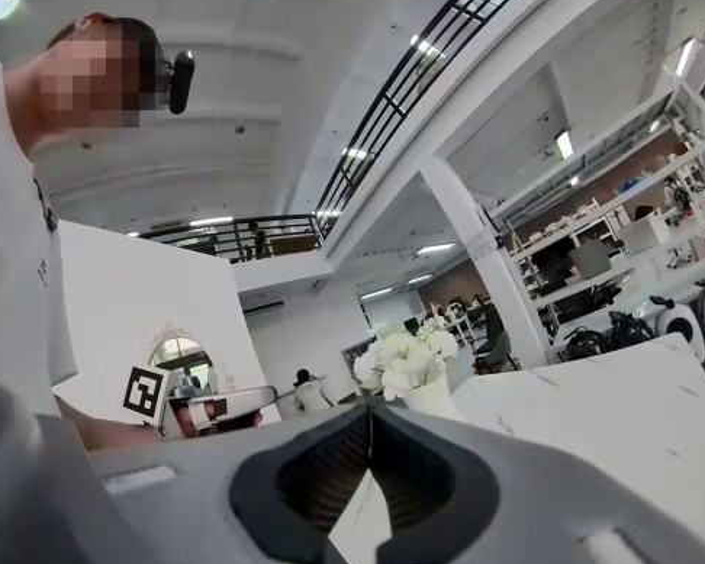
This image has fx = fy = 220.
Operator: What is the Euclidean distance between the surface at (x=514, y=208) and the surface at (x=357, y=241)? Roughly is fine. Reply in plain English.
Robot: My estimate is 2.0 meters.
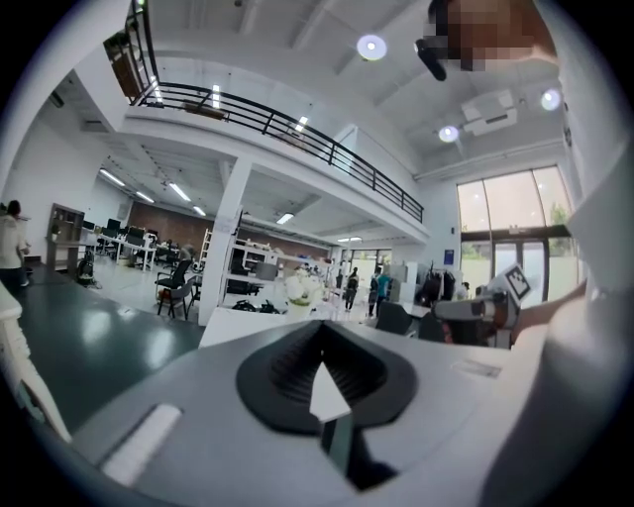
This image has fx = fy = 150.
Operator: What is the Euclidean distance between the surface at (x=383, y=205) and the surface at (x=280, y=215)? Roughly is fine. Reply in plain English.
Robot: My estimate is 2.7 meters.
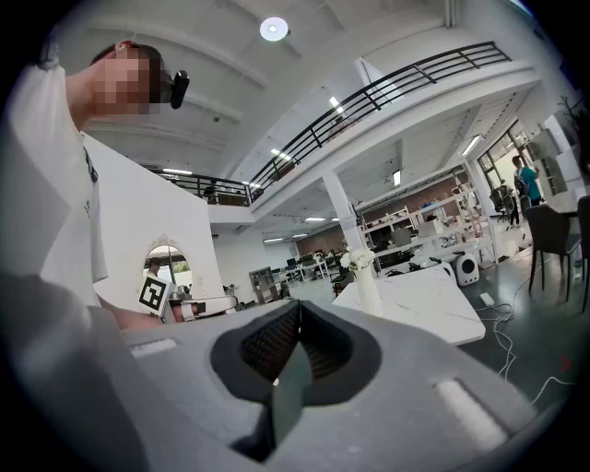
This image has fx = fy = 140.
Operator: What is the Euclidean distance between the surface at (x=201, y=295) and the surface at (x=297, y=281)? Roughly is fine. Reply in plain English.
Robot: My estimate is 5.4 meters.
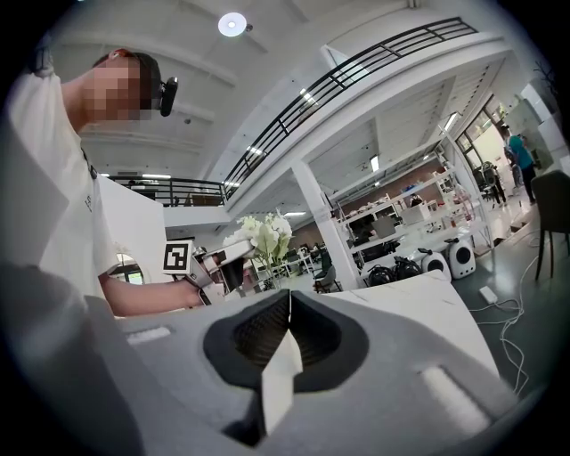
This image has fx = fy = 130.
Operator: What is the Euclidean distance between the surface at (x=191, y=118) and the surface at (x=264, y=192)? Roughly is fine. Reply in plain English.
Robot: My estimate is 3.8 meters.
